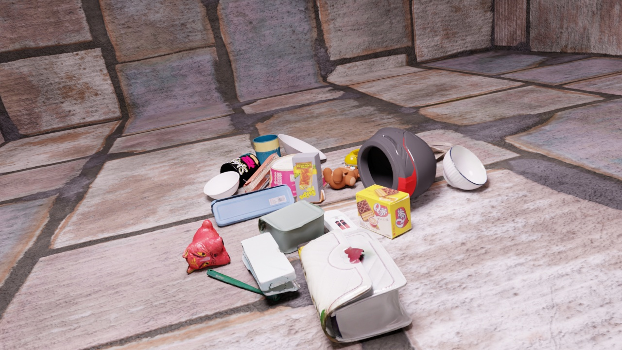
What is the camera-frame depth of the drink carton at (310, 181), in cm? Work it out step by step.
Opposite edges: (306, 152), (312, 203)
Physical size parallel to the image plane: about 13.2 cm
Apparent size = sqrt((312 - 306)^2 + (203 - 152)^2) = 51 px
Focal length: about 450 px
Distance = focal length * physical size / apparent size = 450 * 13.2 / 51 = 116.5 cm
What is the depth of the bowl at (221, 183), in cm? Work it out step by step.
Opposite edges: (203, 190), (239, 180)
Physical size parallel to the image plane: about 10.9 cm
Apparent size = sqrt((239 - 203)^2 + (190 - 180)^2) = 37 px
Distance = focal length * physical size / apparent size = 450 * 10.9 / 37 = 132.6 cm
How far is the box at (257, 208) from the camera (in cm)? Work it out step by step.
Opposite edges: (213, 214), (292, 195)
Physical size parallel to the image plane: about 21.0 cm
Apparent size = sqrt((292 - 213)^2 + (214 - 195)^2) = 81 px
Distance = focal length * physical size / apparent size = 450 * 21.0 / 81 = 116.7 cm
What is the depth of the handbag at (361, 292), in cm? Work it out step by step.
Opposite edges: (335, 229), (369, 338)
Physical size parallel to the image plane: about 18.7 cm
Apparent size = sqrt((369 - 335)^2 + (338 - 229)^2) = 114 px
Distance = focal length * physical size / apparent size = 450 * 18.7 / 114 = 73.8 cm
